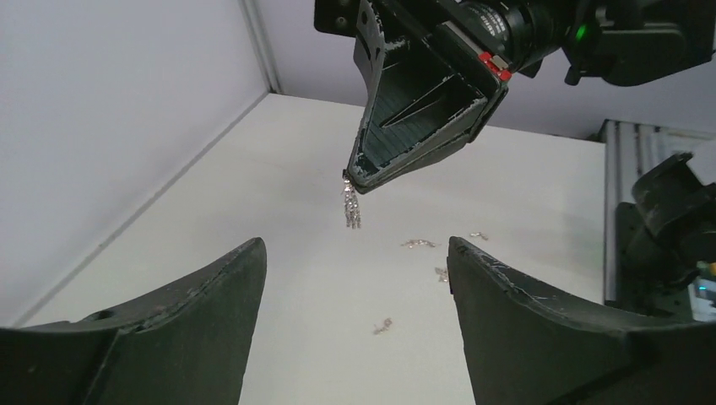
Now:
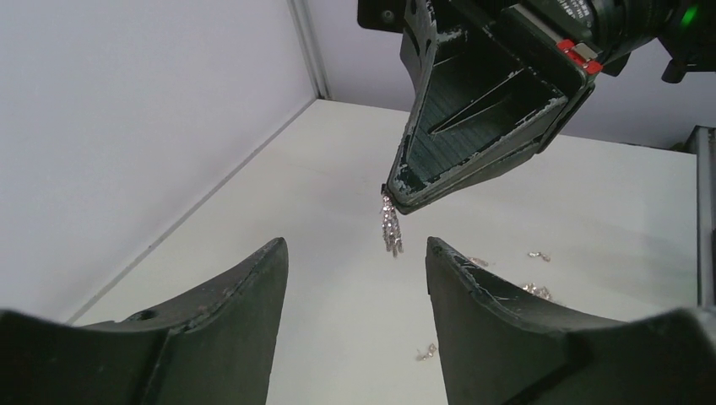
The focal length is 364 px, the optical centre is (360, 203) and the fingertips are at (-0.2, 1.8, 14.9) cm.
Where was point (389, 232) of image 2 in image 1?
[350, 209]
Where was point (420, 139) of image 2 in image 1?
[373, 132]
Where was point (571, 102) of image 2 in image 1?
[490, 102]
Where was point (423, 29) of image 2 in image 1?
[373, 38]
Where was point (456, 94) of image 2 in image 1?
[401, 94]
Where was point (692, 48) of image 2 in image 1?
[583, 59]
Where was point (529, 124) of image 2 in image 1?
[459, 119]
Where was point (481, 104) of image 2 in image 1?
[422, 102]
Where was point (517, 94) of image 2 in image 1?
[449, 95]
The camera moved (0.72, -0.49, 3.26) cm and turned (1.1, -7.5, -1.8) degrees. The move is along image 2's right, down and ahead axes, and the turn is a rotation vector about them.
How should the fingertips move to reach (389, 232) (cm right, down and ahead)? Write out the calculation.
In image 1: (350, 209)
Lens distortion: small, but there's too little parallax to triangulate reliably
Depth ≈ 15.6 cm
Right of the camera = (x - centre x) · depth / focal length = (389 - 360) · 15.6 / 364 = 1.2 cm
Down from the camera = (y - centre y) · depth / focal length = (232 - 203) · 15.6 / 364 = 1.2 cm
Offset = (right, down, depth) - fingertips = (1.2, 1.2, 15.6) - (-0.2, 1.8, 14.9) = (1.4, -0.6, 0.7) cm
Between the fingers? maybe
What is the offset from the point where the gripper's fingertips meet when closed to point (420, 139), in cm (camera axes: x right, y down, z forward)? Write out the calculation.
In image 1: (373, 132)
Lens distortion: small
With the camera's turn undone = (373, 132) rotated by (-1.1, 7.5, 1.8) degrees = (423, 140)
Shift in x = 423 - 420 = 3 px, too small to triangulate
Depth ≈ 15.2 cm
Right of the camera = (x - centre x) · depth / focal length = (420 - 360) · 15.2 / 364 = 2.5 cm
Down from the camera = (y - centre y) · depth / focal length = (139 - 203) · 15.2 / 364 = -2.7 cm
Offset = (right, down, depth) - fingertips = (2.5, -2.7, 15.2) - (-0.2, 1.8, 14.9) = (2.7, -4.5, 0.3) cm
Between the fingers? no
